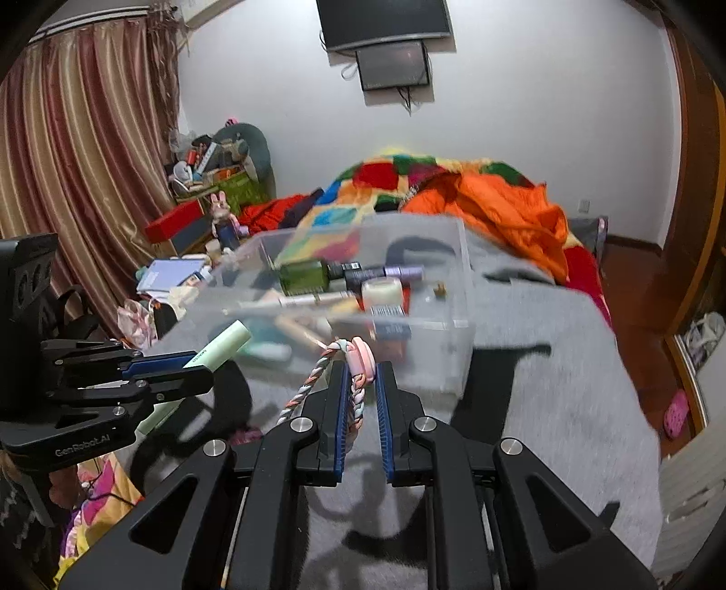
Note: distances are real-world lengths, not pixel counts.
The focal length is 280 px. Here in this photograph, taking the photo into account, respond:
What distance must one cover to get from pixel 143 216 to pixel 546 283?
2.158 m

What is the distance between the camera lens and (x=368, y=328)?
0.179 m

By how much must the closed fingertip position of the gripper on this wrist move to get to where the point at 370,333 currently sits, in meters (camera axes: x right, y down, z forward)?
(0.008, -0.015, 0.052)

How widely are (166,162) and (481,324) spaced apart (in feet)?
7.693

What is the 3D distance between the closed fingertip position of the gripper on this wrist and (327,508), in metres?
0.094

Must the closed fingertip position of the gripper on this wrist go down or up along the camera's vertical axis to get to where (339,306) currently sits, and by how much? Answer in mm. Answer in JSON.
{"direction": "up", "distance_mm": 33}

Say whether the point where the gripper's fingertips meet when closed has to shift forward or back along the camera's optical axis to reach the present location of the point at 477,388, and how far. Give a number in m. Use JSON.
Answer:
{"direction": "forward", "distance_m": 0.064}

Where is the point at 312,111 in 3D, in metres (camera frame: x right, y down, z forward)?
(-0.293, -1.236, 1.512)

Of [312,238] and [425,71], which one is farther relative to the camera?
[425,71]

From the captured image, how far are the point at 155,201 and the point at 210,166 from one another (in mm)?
464

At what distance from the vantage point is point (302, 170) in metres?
1.809

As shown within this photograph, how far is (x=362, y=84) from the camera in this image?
1277 millimetres

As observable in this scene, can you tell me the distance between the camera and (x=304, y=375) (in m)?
0.239

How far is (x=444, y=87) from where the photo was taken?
122.2 cm

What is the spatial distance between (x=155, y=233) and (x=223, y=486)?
1.354 metres

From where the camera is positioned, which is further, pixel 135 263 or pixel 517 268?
pixel 135 263

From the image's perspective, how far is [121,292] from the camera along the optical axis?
1.403 metres

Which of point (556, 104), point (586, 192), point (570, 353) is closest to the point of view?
point (570, 353)

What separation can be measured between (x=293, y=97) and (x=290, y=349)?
1.901 m

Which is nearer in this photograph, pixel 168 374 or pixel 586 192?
pixel 168 374

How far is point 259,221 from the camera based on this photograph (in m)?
1.248

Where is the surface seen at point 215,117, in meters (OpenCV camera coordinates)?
(-1.093, -1.417, 1.618)

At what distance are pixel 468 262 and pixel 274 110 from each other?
77.29 inches

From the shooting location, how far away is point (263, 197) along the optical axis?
1.921 m

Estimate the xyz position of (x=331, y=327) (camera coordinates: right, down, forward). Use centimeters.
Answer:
(-1.7, 1.8, 18.9)

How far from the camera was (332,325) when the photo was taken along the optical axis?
7.35 inches

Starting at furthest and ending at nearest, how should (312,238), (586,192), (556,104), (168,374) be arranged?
(586,192), (556,104), (312,238), (168,374)
